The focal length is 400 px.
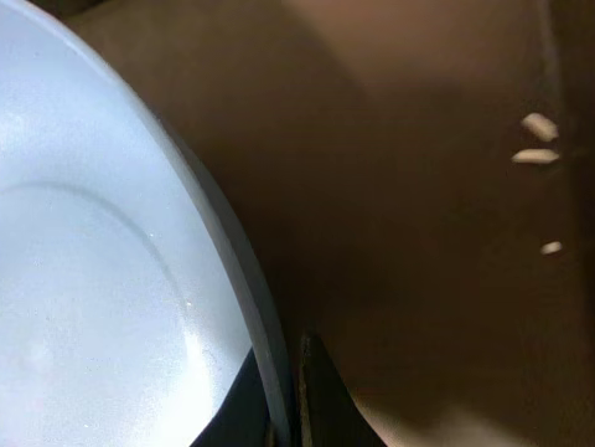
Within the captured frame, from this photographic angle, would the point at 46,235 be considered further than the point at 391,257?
Yes

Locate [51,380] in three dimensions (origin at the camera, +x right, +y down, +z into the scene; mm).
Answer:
(-81, 51, 127)

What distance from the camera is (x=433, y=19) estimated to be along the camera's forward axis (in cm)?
9.7

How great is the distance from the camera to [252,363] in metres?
0.076

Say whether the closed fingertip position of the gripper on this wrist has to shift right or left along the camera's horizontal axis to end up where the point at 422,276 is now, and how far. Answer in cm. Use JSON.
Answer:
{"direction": "right", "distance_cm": 3.5}

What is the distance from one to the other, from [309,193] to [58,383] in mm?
102

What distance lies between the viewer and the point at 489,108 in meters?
0.092

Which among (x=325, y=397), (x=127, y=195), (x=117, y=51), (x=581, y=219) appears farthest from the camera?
(x=117, y=51)

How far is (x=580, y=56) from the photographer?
0.085 metres

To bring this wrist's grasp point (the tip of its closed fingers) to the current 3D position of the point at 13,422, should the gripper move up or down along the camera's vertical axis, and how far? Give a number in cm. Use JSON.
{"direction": "down", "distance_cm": 3.3}

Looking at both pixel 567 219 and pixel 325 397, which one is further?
pixel 567 219

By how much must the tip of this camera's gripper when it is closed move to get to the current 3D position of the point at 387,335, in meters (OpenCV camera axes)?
(0.027, -0.007, 0.006)

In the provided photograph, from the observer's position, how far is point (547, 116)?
87mm

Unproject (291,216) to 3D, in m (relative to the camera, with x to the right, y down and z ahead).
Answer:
(-0.002, -0.002, 0.111)

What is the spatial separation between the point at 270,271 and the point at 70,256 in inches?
2.56

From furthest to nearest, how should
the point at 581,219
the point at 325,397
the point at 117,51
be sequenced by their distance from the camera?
the point at 117,51, the point at 581,219, the point at 325,397

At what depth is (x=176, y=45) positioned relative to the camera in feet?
0.415

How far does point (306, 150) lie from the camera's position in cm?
10.9

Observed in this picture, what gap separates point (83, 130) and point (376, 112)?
83 mm

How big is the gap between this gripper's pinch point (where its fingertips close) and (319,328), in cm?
1.8

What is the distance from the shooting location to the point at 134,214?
4.50 inches

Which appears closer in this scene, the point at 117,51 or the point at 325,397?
the point at 325,397

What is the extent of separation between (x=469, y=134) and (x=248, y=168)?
0.058m

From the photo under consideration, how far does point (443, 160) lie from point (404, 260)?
25mm

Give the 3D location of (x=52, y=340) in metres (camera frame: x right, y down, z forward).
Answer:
(-0.080, 0.038, 0.127)

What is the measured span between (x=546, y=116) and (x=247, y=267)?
2.92 inches

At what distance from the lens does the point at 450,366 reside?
0.096 metres
